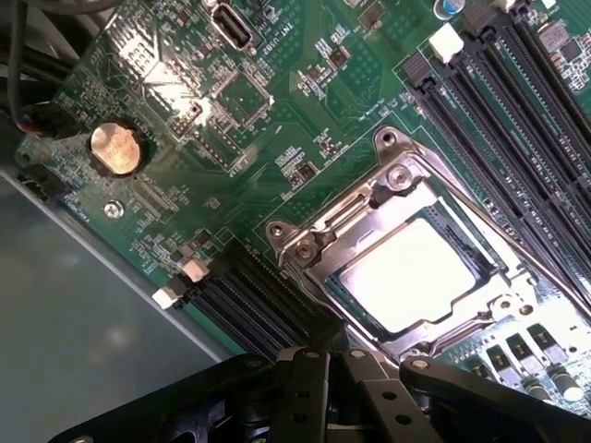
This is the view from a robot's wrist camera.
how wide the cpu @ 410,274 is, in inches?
1.6 inches
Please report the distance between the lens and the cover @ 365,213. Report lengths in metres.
0.135 metres
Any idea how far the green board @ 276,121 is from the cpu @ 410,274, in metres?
0.078 metres
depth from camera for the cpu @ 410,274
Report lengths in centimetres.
14.2 centimetres
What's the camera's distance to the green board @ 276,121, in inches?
5.2 inches
